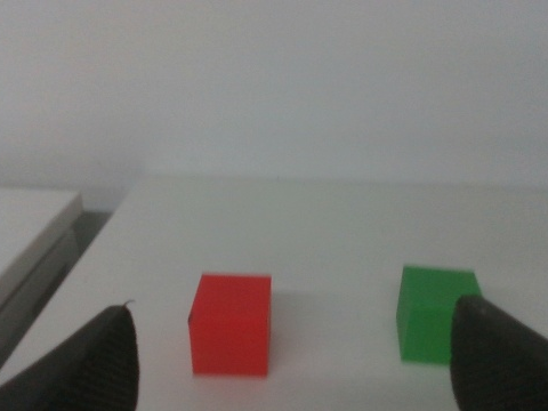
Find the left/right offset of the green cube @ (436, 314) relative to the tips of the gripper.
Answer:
right by 4.3 inches
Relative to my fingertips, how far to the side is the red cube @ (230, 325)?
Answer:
left by 1.4 inches
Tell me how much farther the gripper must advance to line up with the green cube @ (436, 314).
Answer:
about 8.4 inches
